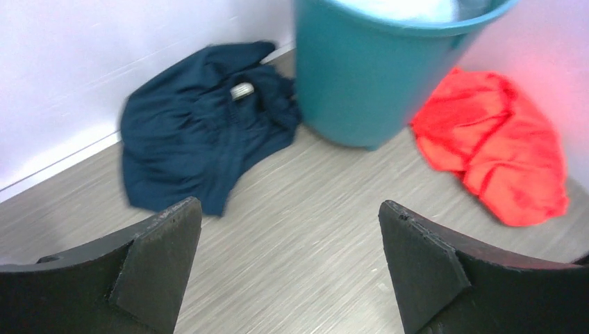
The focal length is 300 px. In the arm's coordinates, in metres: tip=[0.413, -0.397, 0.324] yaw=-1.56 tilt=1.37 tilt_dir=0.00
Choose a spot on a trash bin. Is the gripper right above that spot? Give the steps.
Trash bin: pixel (375, 62)
Where the gripper would land: (283, 287)
Gap right in the picture ≈ 0.087 m
Gap up in the picture ≈ 0.182 m
Picture right, in the arm's axes = (cos(yaw), sin(yaw)) = (cos(-1.56), sin(-1.56)) = (0.011, -1.000)
Picture up, in the arm's axes = (-sin(yaw), cos(yaw)) = (1.000, 0.011)
Move = gap right * picture right + gap up * picture up = 0.087 * (0.011, -1.000) + 0.182 * (1.000, 0.011) = (0.183, -0.085) m
Target = tip + move = (0.413, -0.397) + (0.183, -0.085) = (0.596, -0.482) m
Distance to move = sqrt(0.183^2 + (-0.085)^2) = 0.202 m
Lined up (within 0.02 m)? 0.202 >= 0.02, so no
